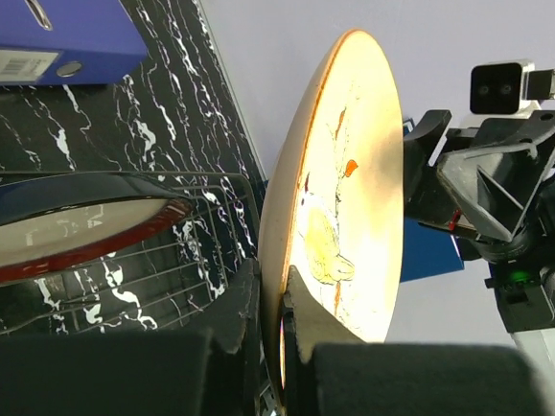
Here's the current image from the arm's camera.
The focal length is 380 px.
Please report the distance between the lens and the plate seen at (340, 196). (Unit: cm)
about 20.8 cm
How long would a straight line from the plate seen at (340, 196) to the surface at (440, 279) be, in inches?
about 24.0 in
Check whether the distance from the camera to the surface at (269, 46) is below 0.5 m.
no
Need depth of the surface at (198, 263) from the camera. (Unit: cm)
about 53.8 cm
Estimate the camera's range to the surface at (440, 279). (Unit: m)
about 0.726 m
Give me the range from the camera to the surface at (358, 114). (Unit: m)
about 0.206 m
